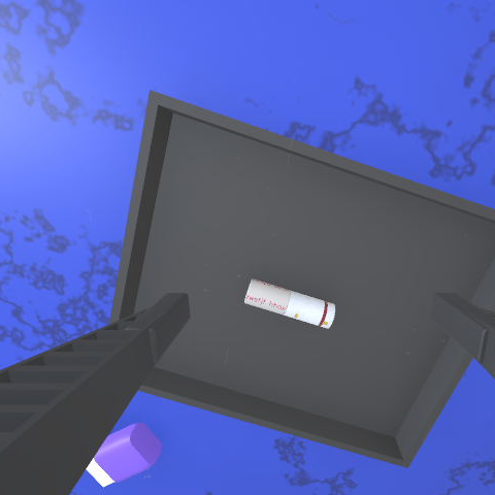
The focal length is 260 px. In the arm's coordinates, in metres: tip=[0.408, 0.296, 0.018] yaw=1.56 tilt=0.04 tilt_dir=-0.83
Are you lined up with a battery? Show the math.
Battery: at (290, 303)
Where the gripper would land: (306, 275)
Offset right in the image: about -0.010 m
Offset up in the image: about -0.011 m
Image right, in the arm's axes = (cos(yaw), sin(yaw)) = (cos(1.56), sin(1.56)) = (0.011, 1.000)
Image up, in the arm's axes = (-sin(yaw), cos(yaw)) = (-1.000, 0.011)
Move = offset right * image right + offset up * image up = -0.010 * (0.011, 1.000) + (-0.011) * (-1.000, 0.011) = (0.011, -0.010) m
Target = tip + move = (0.408, 0.296) + (0.011, -0.010) = (0.419, 0.286) m
Length of the move = sqrt(0.011^2 + (-0.010)^2) = 0.015 m
Lined up (within 0.02 m)? 0.015 < 0.02, so yes
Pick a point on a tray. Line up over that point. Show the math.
Tray: at (318, 249)
Where the gripper would land: (306, 275)
Offset right in the image: about 0.006 m
Offset up in the image: about 0.016 m
Image right, in the arm's axes = (cos(yaw), sin(yaw)) = (cos(1.56), sin(1.56)) = (0.011, 1.000)
Image up, in the arm's axes = (-sin(yaw), cos(yaw)) = (-1.000, 0.011)
Move = offset right * image right + offset up * image up = 0.006 * (0.011, 1.000) + 0.016 * (-1.000, 0.011) = (-0.016, 0.006) m
Target = tip + move = (0.408, 0.296) + (-0.016, 0.006) = (0.392, 0.302) m
Length of the move = sqrt((-0.016)^2 + 0.006^2) = 0.017 m
Lined up before moving (within 0.02 m)? 0.017 < 0.02, so yes
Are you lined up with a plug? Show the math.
Plug: at (125, 454)
Where the gripper would land: (306, 275)
Offset right in the image: about -0.118 m
Offset up in the image: about -0.121 m
Image right, in the arm's axes = (cos(yaw), sin(yaw)) = (cos(1.56), sin(1.56)) = (0.011, 1.000)
Image up, in the arm's axes = (-sin(yaw), cos(yaw)) = (-1.000, 0.011)
Move = offset right * image right + offset up * image up = -0.118 * (0.011, 1.000) + (-0.121) * (-1.000, 0.011) = (0.120, -0.119) m
Target = tip + move = (0.408, 0.296) + (0.120, -0.119) = (0.528, 0.177) m
Length of the move = sqrt(0.120^2 + (-0.119)^2) = 0.169 m
Lined up (within 0.02 m)? 0.169 >= 0.02, so no
